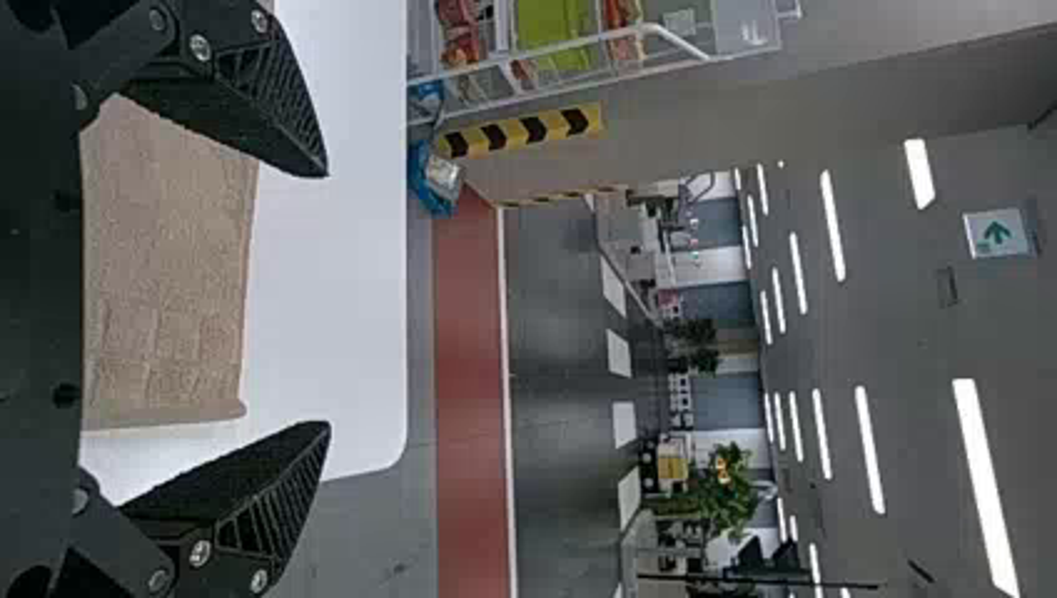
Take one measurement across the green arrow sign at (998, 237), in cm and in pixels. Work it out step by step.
Real size ≈ 22.0 cm
Edge pixels: (996, 209), (1000, 254)
Size in the image = √((1000 - 996)² + (254 - 209)²) = 45 px
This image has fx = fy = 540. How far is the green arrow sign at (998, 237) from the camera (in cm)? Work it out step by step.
Depth = focal length · real size / size in the image = 540 · 22.0 / 45 = 264.0 cm
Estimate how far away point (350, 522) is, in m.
1.70
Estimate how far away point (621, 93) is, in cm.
226.1
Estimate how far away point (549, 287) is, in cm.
438.6
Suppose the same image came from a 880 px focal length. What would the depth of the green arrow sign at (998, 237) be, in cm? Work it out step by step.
Depth = focal length · real size / size in the image = 880 · 22.0 / 45 = 430.2 cm
